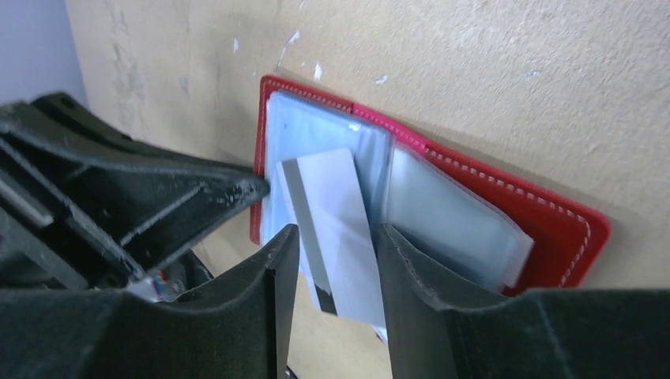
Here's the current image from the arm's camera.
[INFO] the red cover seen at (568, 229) left or right of hand: Right
[INFO] the red cover depth value: 103 mm
